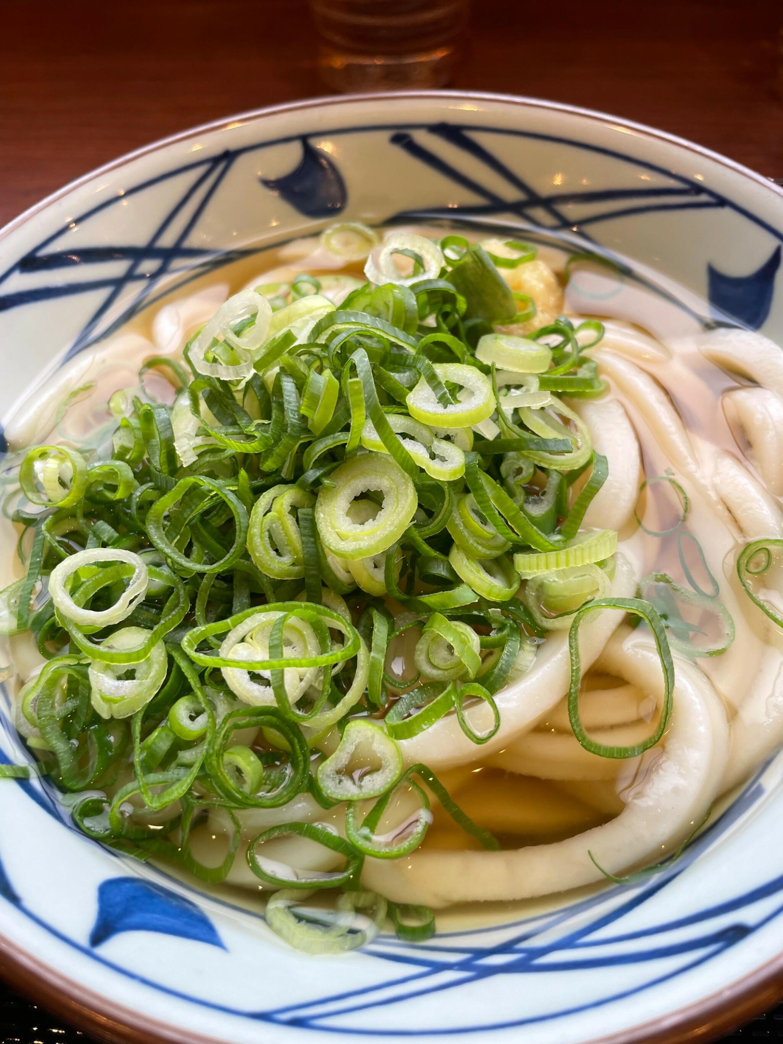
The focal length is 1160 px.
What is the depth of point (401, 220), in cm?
32.9
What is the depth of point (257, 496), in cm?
23.9
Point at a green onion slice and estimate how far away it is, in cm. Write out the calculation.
Location: (576, 676)
Edges: (614, 757), (624, 598)
Apparent span = √((624 - 614)² + (757 - 598)²) = 159 px
Real span ≈ 3.1 cm
Distance from the camera = focal length · real span / apparent span = 1160 · 3.1 / 159 = 22.6 cm
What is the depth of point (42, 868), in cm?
21.0
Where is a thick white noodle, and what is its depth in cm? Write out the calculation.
Location: (606, 841)
Edges: (393, 901), (722, 723)
Apparent span = √((722 - 393)² + (901 - 723)²) = 374 px
Real span ≈ 7.3 cm
Distance from the camera = focal length · real span / apparent span = 1160 · 7.3 / 374 = 22.6 cm
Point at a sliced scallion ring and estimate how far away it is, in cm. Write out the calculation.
Location: (354, 489)
Edges: (331, 551), (397, 463)
Apparent span = √((397 - 331)² + (551 - 463)²) = 110 px
Real span ≈ 2.1 cm
Distance from the camera = focal length · real span / apparent span = 1160 · 2.1 / 110 = 22.1 cm
